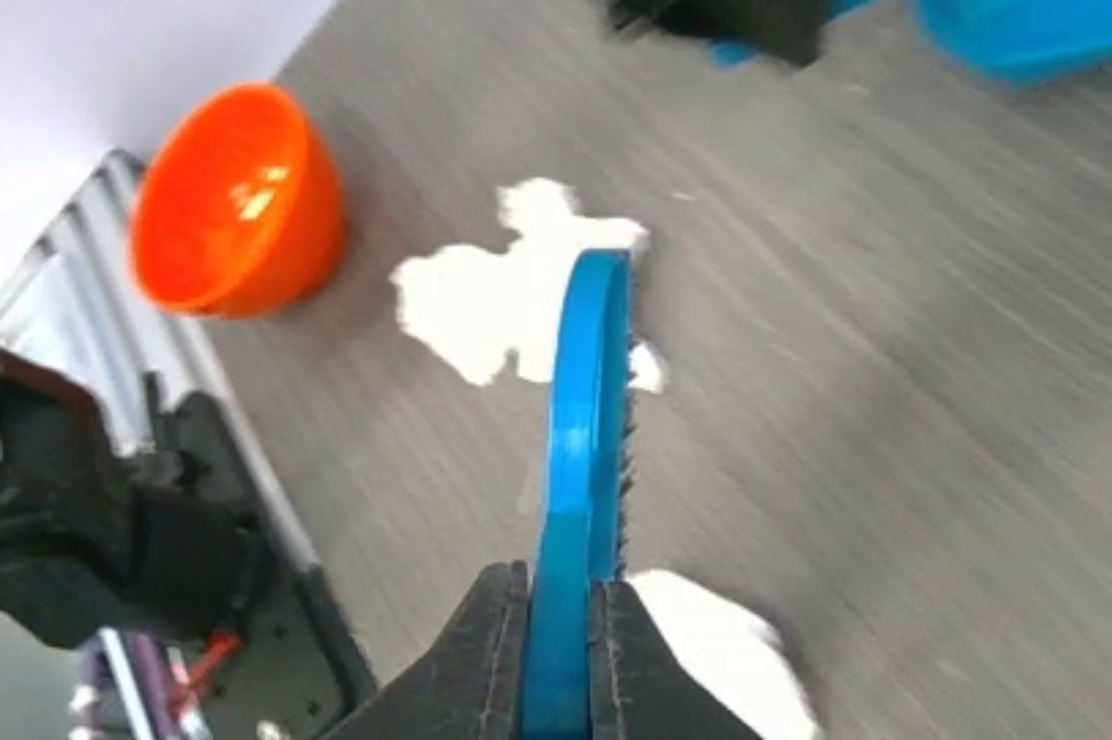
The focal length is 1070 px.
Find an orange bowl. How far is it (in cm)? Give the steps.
Position in the image: (236, 225)
Opposite edges: (236, 86), (236, 318)
Span in the image = 318 - 86 = 232 px
Real span ~ 10.9 cm
Distance = focal length * real span / span in the image = 1070 * 10.9 / 232 = 50.3 cm
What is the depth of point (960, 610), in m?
0.32
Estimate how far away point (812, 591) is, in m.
0.34
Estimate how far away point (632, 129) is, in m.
0.43
